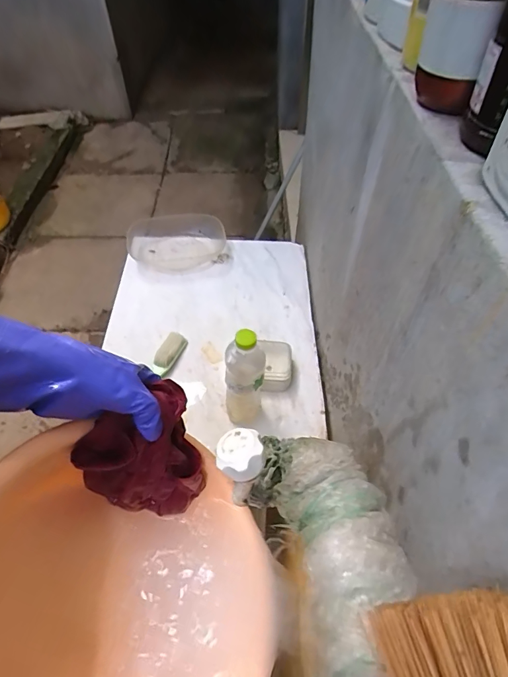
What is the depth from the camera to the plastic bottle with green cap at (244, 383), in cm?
64.0
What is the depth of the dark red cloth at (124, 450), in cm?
46.2
